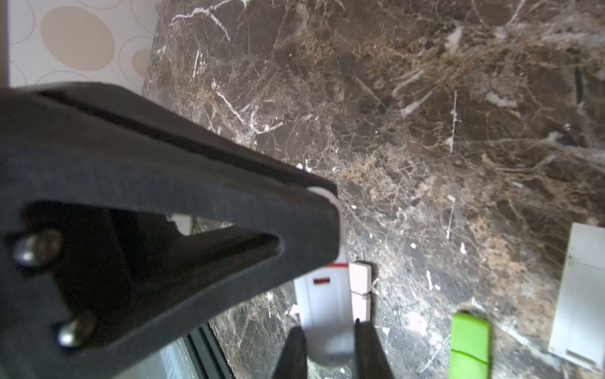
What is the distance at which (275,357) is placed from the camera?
10.16 inches

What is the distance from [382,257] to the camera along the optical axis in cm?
18.4

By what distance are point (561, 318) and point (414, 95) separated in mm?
133

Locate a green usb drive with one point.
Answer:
(468, 367)

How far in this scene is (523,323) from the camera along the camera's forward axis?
5.00 inches

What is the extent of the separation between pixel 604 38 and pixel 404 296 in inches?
6.27

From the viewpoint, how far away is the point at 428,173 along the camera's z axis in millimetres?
164

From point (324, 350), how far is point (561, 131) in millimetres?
142

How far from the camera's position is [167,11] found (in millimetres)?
517

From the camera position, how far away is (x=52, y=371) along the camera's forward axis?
0.228 ft

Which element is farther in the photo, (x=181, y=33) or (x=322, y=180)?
(x=181, y=33)

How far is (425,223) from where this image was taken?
164 millimetres

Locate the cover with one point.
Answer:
[324,195]

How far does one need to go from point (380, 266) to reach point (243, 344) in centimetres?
18.7

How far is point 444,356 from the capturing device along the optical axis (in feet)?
0.50

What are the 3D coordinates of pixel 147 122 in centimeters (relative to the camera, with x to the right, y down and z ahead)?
(-3.9, -1.6, 7.3)

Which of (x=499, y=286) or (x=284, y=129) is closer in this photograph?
(x=499, y=286)

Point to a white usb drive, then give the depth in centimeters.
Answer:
(324, 294), 9.2 centimeters

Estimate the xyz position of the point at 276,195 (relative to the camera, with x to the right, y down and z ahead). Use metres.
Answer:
(-0.006, 0.001, 0.066)

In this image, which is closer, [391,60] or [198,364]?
[391,60]
